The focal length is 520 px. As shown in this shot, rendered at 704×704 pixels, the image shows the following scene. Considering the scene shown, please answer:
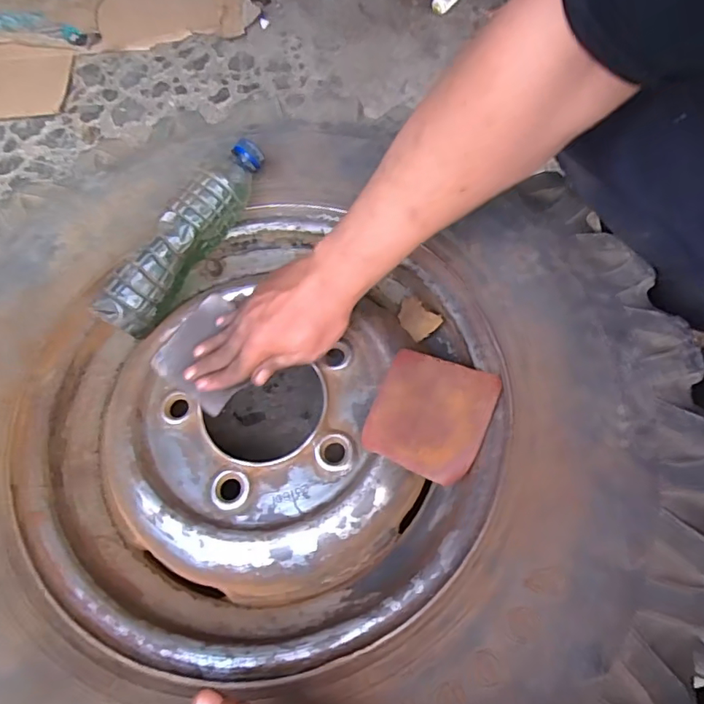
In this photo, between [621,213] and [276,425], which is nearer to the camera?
[621,213]

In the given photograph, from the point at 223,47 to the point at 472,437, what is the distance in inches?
33.65

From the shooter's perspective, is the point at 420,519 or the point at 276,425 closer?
the point at 420,519

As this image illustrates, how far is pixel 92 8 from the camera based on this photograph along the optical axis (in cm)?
93.7

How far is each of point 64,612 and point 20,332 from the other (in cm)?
25.9

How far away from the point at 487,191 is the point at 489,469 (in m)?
0.223

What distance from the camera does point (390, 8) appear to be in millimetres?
985

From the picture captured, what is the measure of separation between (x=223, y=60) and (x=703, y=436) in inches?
36.45

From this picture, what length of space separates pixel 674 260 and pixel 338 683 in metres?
0.424

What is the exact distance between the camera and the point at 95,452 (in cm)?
50.4

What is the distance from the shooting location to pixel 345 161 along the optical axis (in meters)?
0.565

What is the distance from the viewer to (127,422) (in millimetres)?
471

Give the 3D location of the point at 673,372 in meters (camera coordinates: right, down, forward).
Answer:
(0.267, 0.017, 0.435)

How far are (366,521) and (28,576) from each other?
0.873 ft

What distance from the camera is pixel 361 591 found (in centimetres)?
43.4

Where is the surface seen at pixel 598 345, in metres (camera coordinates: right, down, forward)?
(0.208, -0.006, 0.441)

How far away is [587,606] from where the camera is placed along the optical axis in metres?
0.349

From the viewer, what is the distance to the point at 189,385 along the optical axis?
501 mm

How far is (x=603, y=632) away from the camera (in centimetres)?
34.5

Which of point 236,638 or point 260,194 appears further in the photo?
point 260,194

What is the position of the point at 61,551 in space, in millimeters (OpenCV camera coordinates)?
(-237, 162, 426)

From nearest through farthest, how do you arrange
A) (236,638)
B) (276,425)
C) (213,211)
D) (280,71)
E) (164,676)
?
(164,676)
(236,638)
(213,211)
(276,425)
(280,71)

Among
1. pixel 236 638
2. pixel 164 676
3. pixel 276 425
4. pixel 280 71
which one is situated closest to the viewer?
pixel 164 676
